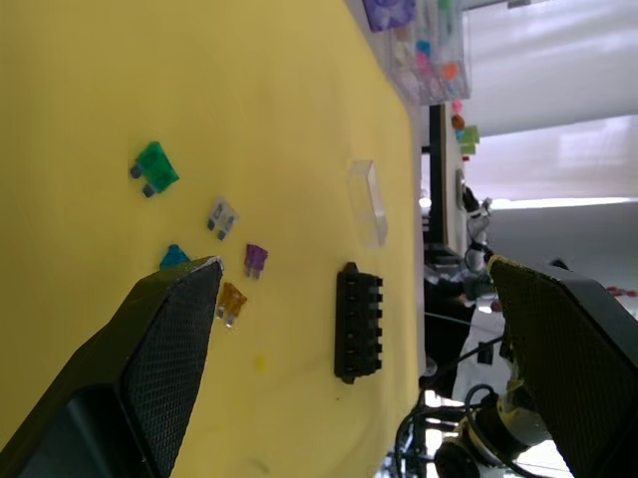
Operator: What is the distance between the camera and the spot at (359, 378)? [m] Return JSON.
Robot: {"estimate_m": 0.391}
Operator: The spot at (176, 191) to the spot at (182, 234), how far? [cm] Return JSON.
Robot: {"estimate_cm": 1.8}
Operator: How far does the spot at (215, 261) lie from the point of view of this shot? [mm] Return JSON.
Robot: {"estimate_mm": 97}
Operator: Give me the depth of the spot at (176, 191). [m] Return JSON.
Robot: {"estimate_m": 0.163}
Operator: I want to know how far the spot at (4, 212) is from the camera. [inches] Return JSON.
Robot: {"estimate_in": 4.0}
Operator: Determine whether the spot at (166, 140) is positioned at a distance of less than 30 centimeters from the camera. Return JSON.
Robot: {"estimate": true}
